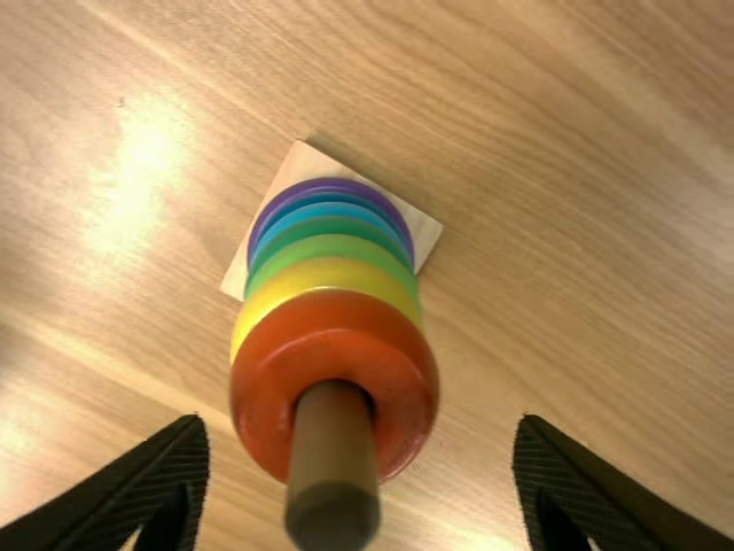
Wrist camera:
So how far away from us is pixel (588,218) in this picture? 24.3 cm
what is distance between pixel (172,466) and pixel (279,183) 15.2 cm
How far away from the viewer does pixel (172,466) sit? 7.9 cm
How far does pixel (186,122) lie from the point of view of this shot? 21.8 cm
